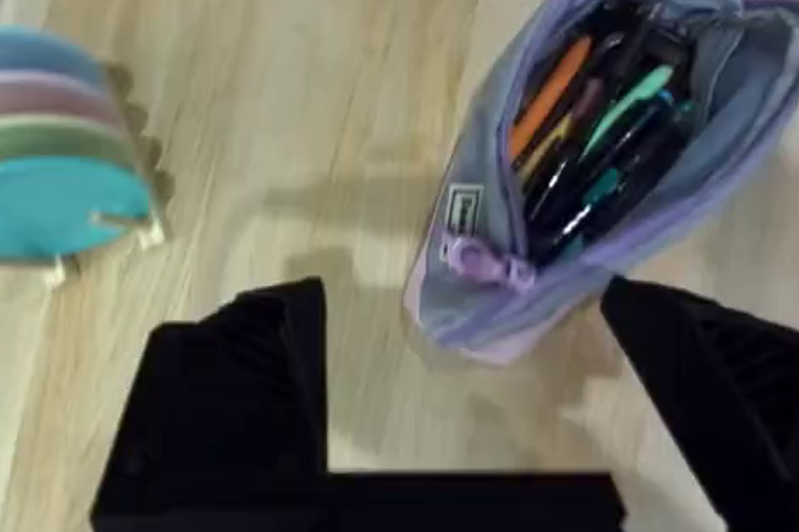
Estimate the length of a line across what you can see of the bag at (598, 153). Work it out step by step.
Physical size ~ 10.9 cm
Endpoints: (493, 69), (690, 228)
Apparent size = sqrt((690 - 493)**2 + (228 - 69)**2) = 253 px
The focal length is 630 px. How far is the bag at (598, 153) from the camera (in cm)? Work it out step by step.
Distance = focal length * physical size / apparent size = 630 * 10.9 / 253 = 27.1 cm
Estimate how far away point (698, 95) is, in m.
0.31
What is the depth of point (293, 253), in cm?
38.0
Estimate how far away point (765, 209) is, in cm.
33.6
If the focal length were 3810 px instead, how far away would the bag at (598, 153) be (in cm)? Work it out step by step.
Distance = focal length * physical size / apparent size = 3810 * 10.9 / 253 = 164.1 cm
